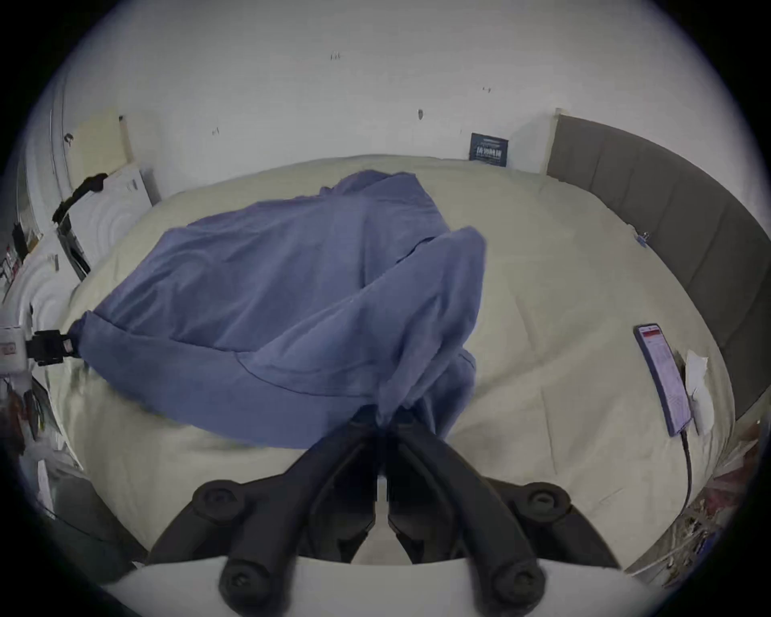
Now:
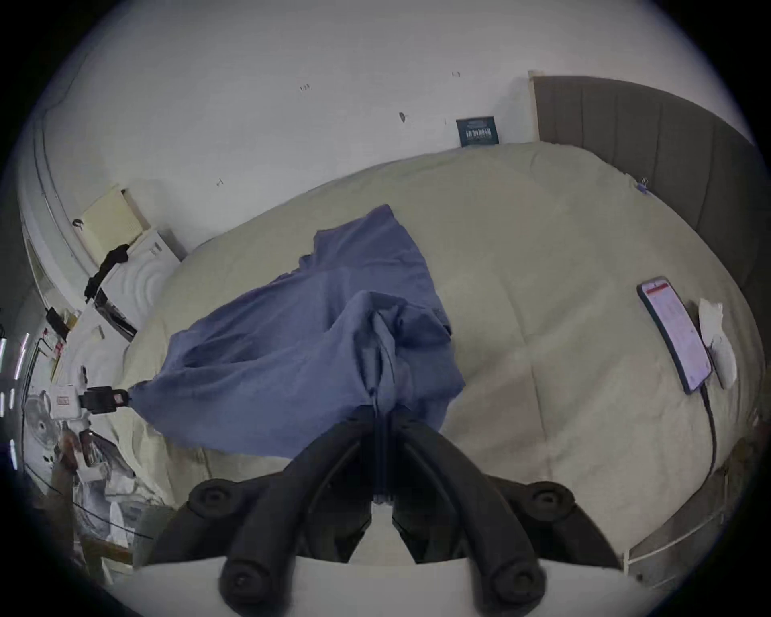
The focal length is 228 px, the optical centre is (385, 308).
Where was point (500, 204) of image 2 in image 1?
[509, 217]
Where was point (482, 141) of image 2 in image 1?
[490, 160]
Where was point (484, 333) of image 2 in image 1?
[492, 341]
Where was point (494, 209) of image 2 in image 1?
[502, 220]
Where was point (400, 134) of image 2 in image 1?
[413, 130]
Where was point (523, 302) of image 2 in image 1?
[532, 316]
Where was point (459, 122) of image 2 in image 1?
[474, 136]
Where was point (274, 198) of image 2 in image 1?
[265, 161]
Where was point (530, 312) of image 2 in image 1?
[539, 328]
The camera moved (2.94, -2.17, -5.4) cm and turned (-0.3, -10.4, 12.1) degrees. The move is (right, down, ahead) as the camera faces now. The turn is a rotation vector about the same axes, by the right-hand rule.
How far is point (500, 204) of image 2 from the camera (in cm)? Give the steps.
Same point in image 1: (509, 217)
Lens distortion: too large to triangulate
Estimated depth ≈ 36.2 cm
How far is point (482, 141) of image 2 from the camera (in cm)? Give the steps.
Same point in image 1: (490, 160)
Lens distortion: too large to triangulate
Estimated depth ≈ 77.1 cm
